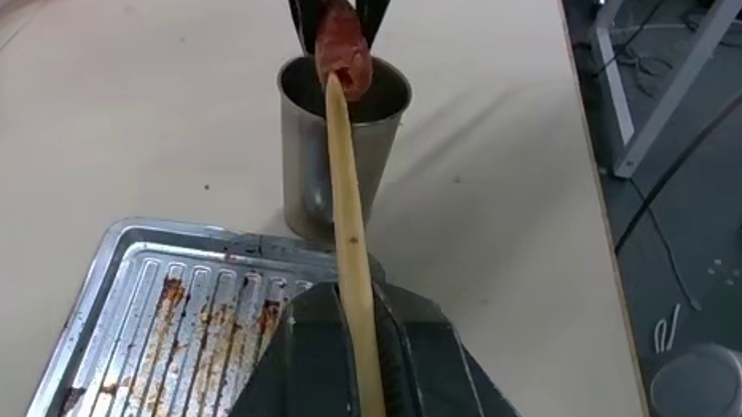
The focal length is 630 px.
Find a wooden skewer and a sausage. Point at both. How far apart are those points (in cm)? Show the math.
Wooden skewer: pixel (349, 229), depth ≈ 10.0 cm
Sausage: pixel (343, 50), depth ≈ 17.9 cm
Offset across the image ≈ 5.6 cm
Depth offset = 17.9 − 10.0 = 7.9 cm
Total distance = √(offset across the image² + depth offset²) = √(5.6² + 7.9²) = 9.7 cm
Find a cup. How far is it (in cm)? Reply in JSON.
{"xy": [303, 148], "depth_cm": 29.2}
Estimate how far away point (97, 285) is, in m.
0.292
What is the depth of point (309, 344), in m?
0.072
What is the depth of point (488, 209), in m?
0.351
